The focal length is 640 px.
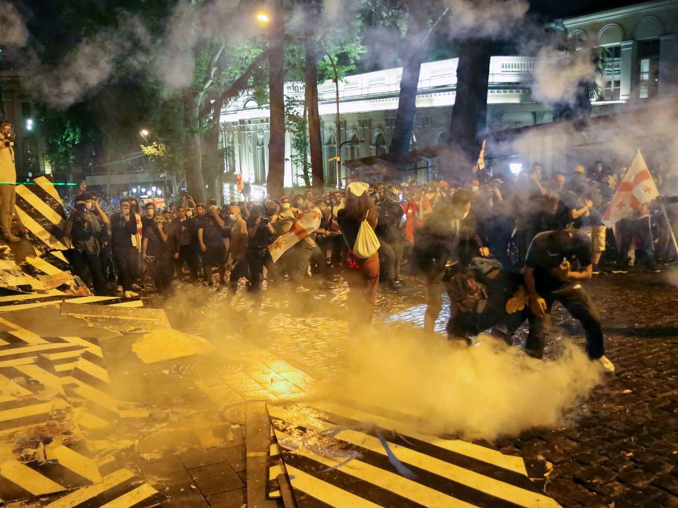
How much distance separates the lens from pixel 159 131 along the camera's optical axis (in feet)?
84.4

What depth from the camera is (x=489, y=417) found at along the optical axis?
16.5ft

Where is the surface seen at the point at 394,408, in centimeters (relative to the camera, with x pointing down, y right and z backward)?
(130, 46, -544)

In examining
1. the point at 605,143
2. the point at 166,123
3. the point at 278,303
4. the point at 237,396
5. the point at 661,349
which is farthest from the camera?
the point at 166,123

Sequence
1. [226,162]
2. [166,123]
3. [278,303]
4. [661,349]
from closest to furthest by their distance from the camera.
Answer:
[661,349] < [278,303] < [166,123] < [226,162]

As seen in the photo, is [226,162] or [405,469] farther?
[226,162]

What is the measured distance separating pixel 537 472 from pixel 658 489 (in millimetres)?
704

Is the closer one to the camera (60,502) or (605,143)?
(60,502)

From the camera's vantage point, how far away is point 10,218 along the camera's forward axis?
11026 millimetres

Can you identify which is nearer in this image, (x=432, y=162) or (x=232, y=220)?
(x=232, y=220)

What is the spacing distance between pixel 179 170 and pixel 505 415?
24920 millimetres

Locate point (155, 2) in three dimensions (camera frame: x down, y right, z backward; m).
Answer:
(-9.08, -6.63, -22.96)

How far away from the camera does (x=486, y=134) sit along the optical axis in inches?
709

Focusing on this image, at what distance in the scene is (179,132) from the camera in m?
25.4

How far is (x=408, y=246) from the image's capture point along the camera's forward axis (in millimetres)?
14223

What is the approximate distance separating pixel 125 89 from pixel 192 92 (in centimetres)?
275

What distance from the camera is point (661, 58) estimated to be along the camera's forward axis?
84.6ft

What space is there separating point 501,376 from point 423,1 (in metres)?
18.9

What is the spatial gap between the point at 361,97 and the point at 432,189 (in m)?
21.7

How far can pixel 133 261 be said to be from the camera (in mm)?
11231

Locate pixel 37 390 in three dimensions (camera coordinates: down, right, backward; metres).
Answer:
(1.22, -2.69, -5.63)

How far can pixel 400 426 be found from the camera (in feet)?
16.6

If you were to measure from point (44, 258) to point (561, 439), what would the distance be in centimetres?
943
